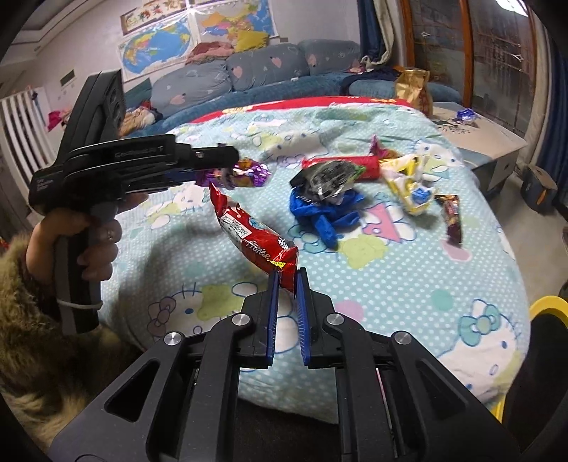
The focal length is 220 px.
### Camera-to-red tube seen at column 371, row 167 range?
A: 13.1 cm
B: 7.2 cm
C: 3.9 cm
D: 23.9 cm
D: 23.9 cm

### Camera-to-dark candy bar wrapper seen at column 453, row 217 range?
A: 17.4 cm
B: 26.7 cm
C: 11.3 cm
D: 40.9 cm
A: 17.4 cm

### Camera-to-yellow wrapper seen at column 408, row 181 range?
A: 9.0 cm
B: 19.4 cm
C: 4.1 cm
B: 19.4 cm

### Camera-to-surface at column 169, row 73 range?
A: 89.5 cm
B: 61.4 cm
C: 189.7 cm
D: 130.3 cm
C: 189.7 cm

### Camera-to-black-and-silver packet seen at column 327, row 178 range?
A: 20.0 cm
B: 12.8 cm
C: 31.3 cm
A: 20.0 cm

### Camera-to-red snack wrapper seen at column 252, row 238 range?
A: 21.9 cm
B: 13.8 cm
B: 13.8 cm

